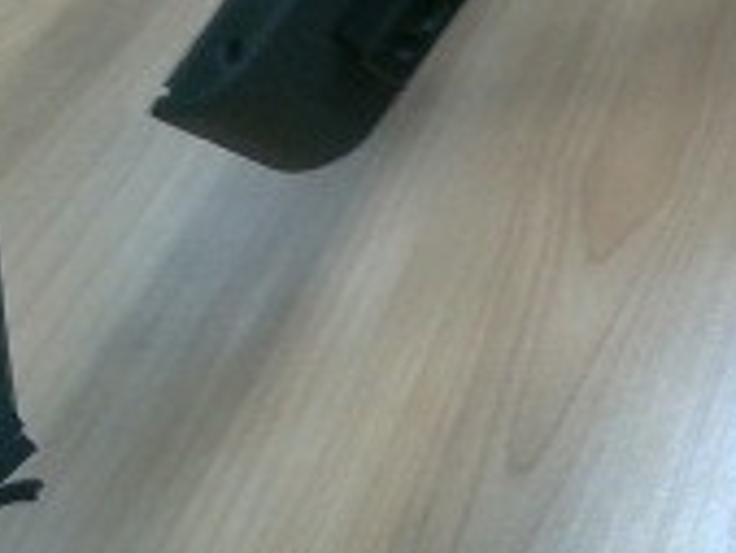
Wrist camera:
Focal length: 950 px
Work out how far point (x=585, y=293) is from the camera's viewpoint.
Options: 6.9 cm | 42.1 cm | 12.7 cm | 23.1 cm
23.1 cm
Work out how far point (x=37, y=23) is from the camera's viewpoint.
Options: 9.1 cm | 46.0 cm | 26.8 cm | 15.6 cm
26.8 cm
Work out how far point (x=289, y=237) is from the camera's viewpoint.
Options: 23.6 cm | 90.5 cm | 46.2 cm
23.6 cm
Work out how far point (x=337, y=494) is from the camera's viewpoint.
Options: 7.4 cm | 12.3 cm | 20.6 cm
20.6 cm
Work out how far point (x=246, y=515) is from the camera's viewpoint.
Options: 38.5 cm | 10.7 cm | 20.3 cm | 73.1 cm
20.3 cm
